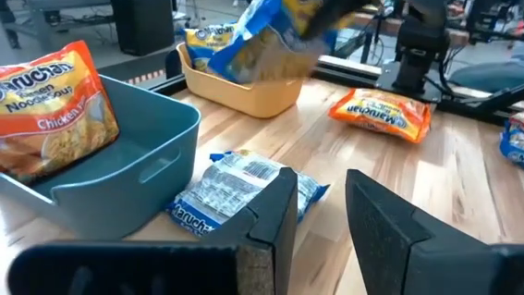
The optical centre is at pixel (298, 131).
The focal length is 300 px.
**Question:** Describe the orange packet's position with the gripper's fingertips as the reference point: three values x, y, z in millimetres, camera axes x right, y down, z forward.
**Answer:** [-266, -51, 204]

